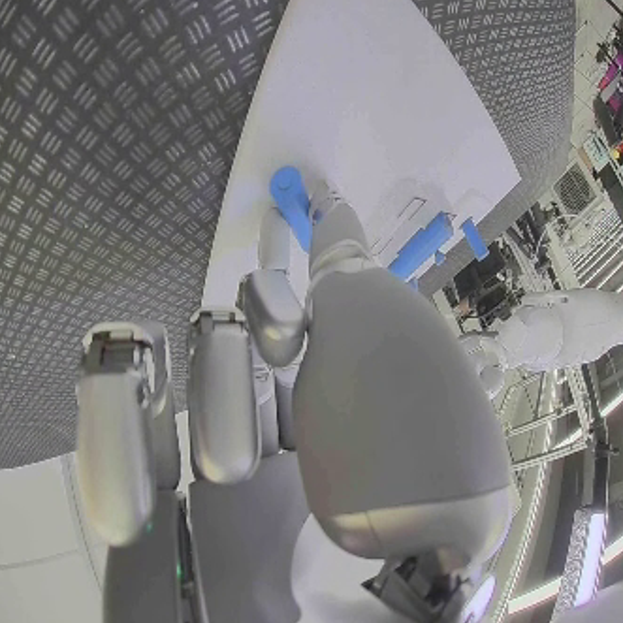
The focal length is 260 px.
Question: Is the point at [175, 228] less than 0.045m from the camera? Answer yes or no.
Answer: No.

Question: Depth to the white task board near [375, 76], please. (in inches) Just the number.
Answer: 3.3

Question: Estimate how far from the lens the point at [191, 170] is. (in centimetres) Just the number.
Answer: 8.8

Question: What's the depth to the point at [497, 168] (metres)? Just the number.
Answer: 0.211

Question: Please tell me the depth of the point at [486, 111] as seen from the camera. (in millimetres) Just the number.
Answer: 129

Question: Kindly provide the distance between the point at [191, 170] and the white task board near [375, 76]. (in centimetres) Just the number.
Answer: 8.1

